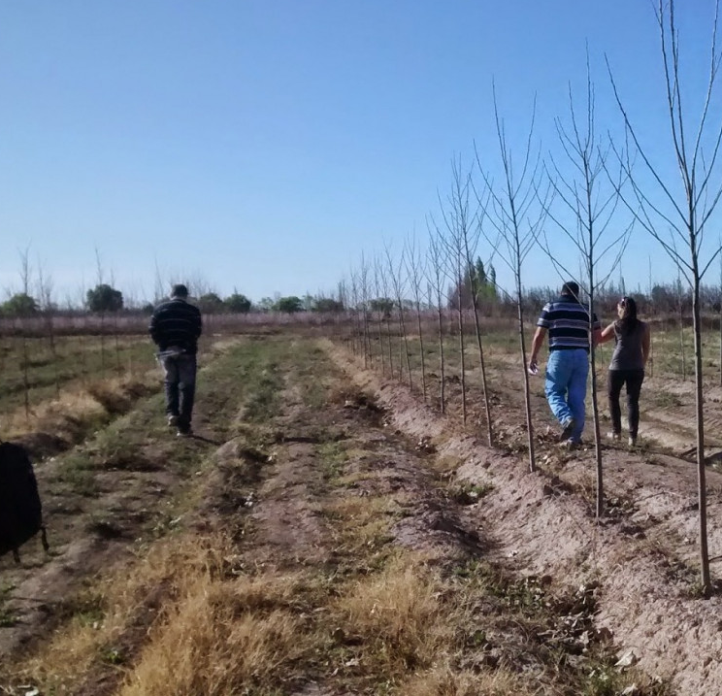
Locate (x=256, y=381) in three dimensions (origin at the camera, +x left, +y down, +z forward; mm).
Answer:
(2680, 849, 18719)

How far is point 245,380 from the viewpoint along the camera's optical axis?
19141mm

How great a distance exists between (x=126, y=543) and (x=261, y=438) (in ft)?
14.5

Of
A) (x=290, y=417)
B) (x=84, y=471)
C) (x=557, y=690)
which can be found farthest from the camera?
(x=290, y=417)

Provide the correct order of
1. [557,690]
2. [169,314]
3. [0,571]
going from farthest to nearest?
[169,314]
[0,571]
[557,690]

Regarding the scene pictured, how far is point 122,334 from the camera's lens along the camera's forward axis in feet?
152

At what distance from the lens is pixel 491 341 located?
36.4m

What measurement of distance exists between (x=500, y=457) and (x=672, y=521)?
2.45 m

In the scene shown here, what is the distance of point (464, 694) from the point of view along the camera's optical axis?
10.5 ft

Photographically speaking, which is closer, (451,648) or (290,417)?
(451,648)

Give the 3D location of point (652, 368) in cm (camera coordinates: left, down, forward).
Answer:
(-735, 52, 1837)

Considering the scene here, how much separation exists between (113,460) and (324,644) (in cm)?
540

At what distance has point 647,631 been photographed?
379cm

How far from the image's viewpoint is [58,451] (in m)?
10.4

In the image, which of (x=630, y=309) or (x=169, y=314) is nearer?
(x=630, y=309)

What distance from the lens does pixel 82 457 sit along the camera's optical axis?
864cm

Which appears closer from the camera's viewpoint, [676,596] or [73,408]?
[676,596]

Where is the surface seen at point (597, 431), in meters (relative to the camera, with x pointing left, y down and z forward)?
(-1.71, 0.60, 5.27)

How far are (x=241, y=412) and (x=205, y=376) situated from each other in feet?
23.7

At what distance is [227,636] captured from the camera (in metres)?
3.77

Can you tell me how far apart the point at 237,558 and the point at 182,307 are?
18.9ft

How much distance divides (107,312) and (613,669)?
58.7 metres

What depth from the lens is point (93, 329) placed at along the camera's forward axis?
1852 inches
